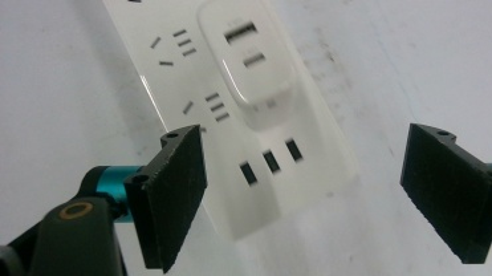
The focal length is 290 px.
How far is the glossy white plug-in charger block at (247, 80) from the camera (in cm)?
16.3
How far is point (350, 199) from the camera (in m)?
0.189
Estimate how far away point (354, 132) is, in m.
0.194
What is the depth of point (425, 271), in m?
0.187
